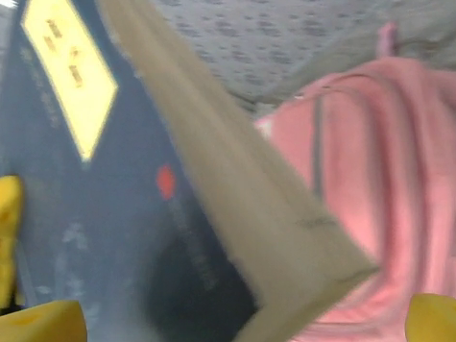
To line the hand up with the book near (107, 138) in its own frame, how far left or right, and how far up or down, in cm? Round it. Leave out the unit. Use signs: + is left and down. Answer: [+4, -3]
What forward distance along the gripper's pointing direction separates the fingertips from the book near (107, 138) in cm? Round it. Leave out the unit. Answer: 4
